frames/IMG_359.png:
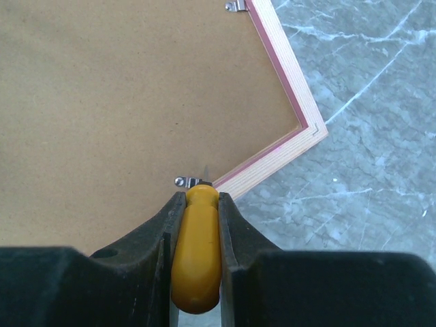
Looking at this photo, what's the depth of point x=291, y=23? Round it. approximately 25 cm
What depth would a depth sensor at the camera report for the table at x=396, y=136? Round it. approximately 30 cm
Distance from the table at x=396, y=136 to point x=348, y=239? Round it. approximately 12 cm
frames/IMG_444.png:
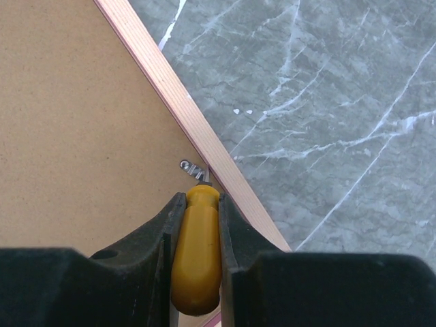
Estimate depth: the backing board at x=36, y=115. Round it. approximately 17 cm
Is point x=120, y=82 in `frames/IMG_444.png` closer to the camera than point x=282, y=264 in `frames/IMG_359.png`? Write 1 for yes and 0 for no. 0
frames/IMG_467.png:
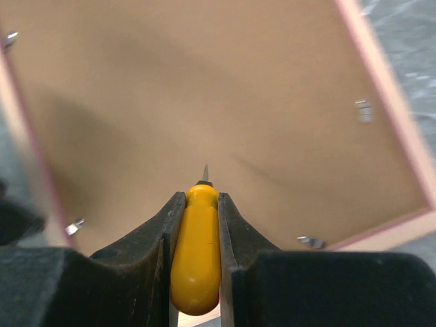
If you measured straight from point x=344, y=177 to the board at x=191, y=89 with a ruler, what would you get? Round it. approximately 16 cm
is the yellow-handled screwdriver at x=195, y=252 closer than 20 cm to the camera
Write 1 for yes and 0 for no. 1
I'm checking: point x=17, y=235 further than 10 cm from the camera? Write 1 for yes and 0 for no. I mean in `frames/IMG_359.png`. 1
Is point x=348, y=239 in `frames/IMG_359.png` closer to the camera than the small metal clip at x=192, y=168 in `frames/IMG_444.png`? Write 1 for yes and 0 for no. 0
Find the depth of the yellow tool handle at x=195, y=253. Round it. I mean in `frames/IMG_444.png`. approximately 10 cm
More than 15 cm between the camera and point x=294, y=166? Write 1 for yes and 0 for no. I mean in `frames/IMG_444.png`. 1
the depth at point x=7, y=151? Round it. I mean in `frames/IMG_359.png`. approximately 17 cm
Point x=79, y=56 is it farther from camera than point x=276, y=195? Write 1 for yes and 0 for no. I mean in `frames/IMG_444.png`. 0
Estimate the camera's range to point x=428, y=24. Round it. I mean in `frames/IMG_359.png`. approximately 31 cm
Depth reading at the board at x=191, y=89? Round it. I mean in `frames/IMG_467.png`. approximately 27 cm
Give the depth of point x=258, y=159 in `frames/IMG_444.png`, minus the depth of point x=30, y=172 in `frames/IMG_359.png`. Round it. 6 cm
